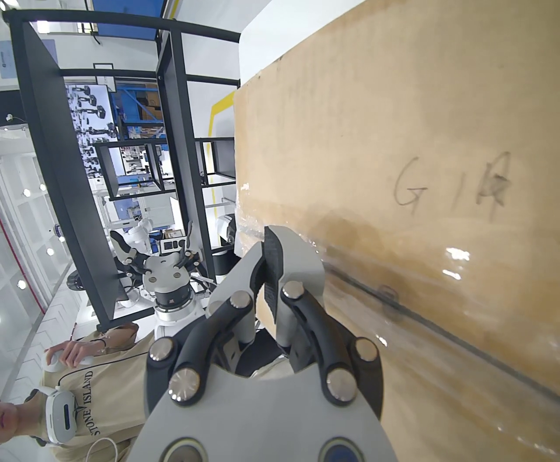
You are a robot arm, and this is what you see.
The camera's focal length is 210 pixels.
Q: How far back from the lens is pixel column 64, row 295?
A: 371.9 cm
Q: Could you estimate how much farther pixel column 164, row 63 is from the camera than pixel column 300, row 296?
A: 51.5 cm
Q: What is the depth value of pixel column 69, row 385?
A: 56.8 cm
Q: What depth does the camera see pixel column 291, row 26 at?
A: 29.0 cm
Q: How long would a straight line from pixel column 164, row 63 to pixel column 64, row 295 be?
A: 504.6 cm
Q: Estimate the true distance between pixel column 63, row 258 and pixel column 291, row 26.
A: 571.6 cm
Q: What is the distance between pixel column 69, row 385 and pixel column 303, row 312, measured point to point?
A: 90.2 cm
